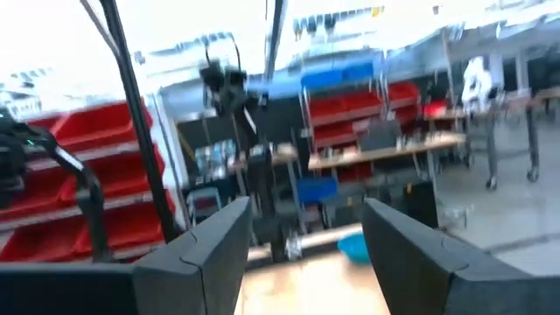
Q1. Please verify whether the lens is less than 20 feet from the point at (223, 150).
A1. Yes

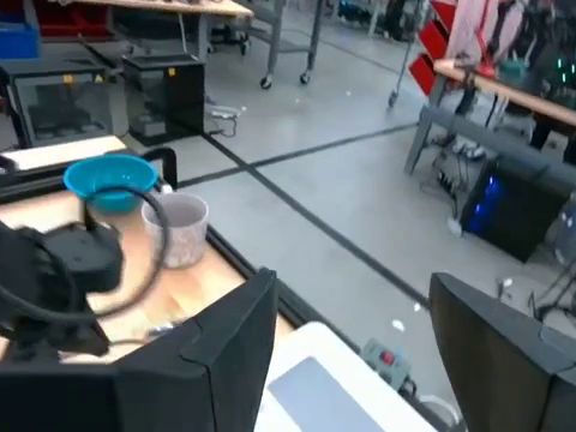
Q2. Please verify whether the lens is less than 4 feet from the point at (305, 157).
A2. No

